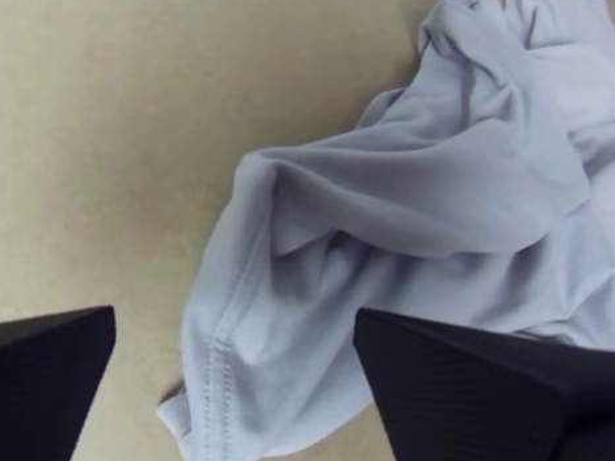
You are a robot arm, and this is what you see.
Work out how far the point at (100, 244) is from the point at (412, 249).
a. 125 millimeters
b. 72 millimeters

a

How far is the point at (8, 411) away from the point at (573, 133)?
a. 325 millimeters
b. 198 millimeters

a

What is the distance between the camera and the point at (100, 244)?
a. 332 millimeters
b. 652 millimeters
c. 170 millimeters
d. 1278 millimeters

c

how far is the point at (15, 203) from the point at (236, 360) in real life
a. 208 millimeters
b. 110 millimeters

b

